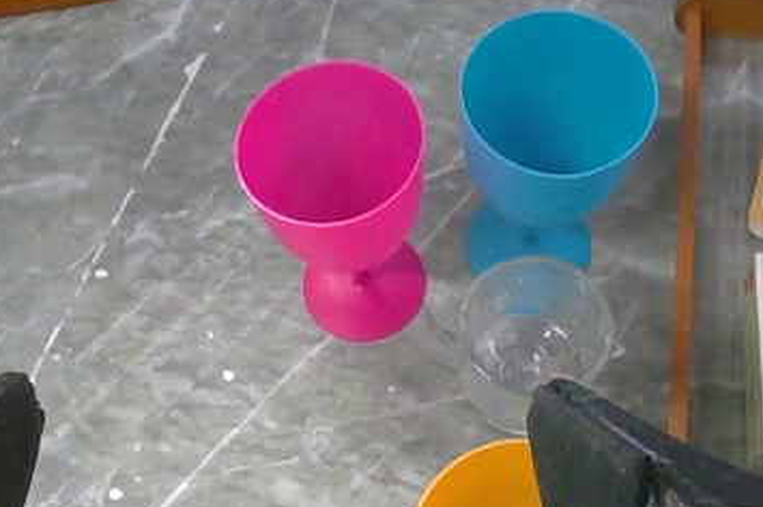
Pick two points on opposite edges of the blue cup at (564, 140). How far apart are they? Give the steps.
Physical size ≈ 7.9 cm
Edges: (465, 142), (644, 139)
Size in the image = √((644 - 465)² + (142 - 139)²) = 179 px
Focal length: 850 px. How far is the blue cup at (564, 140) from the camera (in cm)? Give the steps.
Distance from the camera = focal length · physical size / size in the image = 850 · 7.9 / 179 = 37.5 cm
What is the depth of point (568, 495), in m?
0.130
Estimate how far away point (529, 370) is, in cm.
39.7
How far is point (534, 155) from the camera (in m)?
0.446
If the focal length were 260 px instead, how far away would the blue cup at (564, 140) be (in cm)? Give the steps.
Distance from the camera = focal length · physical size / size in the image = 260 · 7.9 / 179 = 11.5 cm
